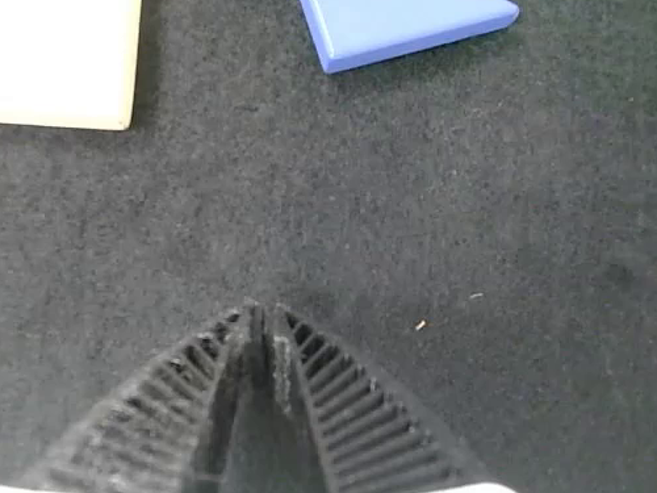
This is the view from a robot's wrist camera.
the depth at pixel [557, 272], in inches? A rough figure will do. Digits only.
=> 6
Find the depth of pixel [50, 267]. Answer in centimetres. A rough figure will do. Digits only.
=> 14
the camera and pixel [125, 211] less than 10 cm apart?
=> no
